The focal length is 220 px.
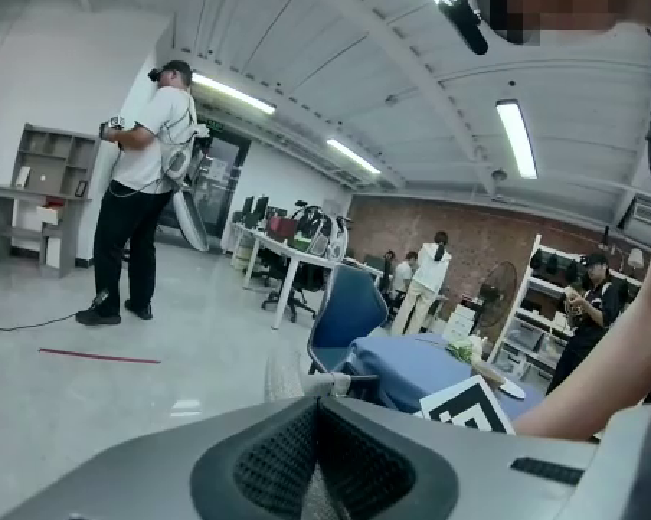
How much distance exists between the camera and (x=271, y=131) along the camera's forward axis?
4.28m

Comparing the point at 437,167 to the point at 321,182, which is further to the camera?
the point at 321,182

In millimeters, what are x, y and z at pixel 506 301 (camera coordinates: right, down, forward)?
(2779, 555, 2787)

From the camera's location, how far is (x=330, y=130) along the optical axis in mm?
3545

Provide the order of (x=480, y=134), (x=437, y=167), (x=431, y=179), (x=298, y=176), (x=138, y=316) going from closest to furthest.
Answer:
(x=138, y=316), (x=480, y=134), (x=437, y=167), (x=431, y=179), (x=298, y=176)

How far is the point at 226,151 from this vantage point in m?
4.33

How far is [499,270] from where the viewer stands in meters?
2.99

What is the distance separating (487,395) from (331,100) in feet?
12.00

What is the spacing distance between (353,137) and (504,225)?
2.99 metres

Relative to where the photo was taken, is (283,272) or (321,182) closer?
(283,272)

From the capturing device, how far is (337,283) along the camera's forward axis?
3.124 ft

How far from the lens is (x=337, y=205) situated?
5.69 m

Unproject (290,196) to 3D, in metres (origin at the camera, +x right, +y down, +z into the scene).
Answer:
(-0.817, -1.503, 5.085)

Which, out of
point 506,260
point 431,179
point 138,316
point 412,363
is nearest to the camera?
point 412,363

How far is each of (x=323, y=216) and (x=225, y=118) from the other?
353.0 centimetres

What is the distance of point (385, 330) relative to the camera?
3.13 m

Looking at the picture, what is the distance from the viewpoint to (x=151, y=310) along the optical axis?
1437 mm

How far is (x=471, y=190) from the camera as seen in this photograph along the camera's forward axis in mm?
3647

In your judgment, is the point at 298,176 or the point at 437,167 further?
the point at 298,176

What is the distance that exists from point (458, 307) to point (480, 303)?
0.37 meters

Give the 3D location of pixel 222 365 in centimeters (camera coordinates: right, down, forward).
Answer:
(-64.5, 64.4, 117.8)

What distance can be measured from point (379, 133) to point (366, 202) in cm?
226.5

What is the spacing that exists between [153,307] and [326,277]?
1737 millimetres
